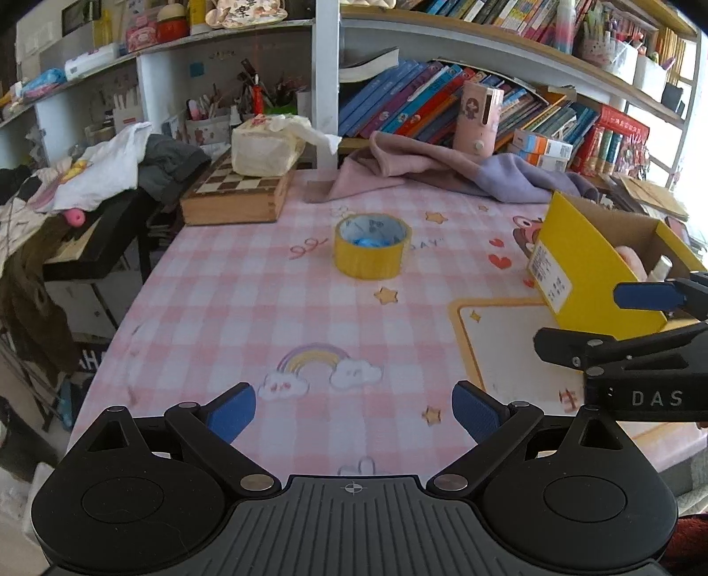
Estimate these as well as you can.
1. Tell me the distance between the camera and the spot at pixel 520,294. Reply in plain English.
Looking through the camera, the spot at pixel 520,294 is about 368 mm away.
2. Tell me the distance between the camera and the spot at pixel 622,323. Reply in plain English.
Looking through the camera, the spot at pixel 622,323 is about 227 mm away.
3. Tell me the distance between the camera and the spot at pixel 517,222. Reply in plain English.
Looking through the camera, the spot at pixel 517,222 is about 502 mm away.
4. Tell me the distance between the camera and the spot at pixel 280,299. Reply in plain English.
Looking through the camera, the spot at pixel 280,299 is about 344 mm away.
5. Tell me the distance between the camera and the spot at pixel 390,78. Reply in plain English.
Looking through the camera, the spot at pixel 390,78 is about 562 mm away.
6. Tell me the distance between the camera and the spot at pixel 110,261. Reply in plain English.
Looking through the camera, the spot at pixel 110,261 is about 419 mm away.
